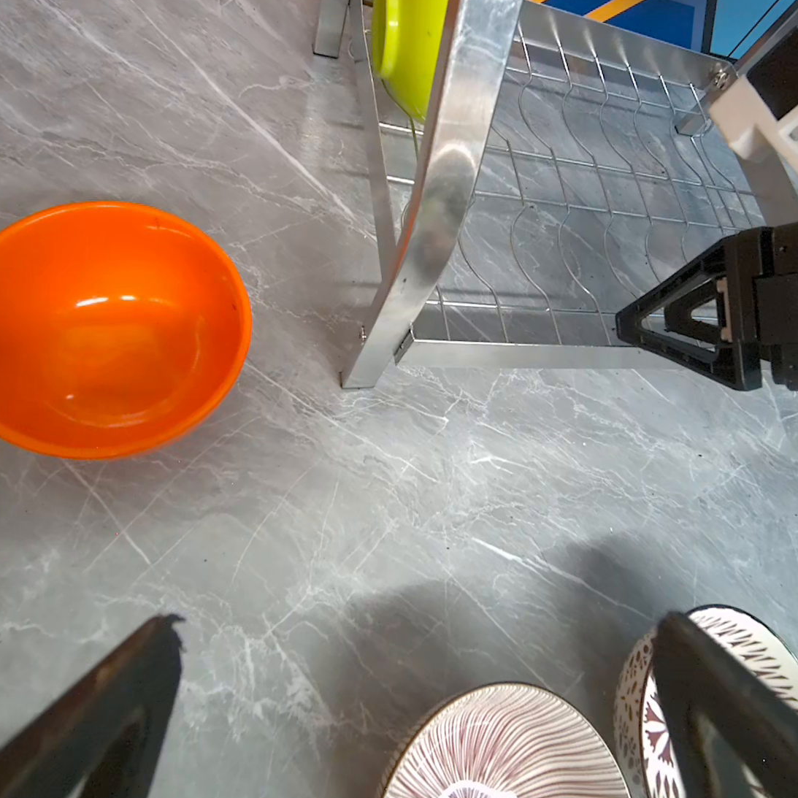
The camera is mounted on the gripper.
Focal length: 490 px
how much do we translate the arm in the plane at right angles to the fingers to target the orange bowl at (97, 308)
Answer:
Left 152mm; up 5mm
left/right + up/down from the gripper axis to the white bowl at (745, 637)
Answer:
Right 168mm; down 145mm
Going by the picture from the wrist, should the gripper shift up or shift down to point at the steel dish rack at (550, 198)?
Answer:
Up
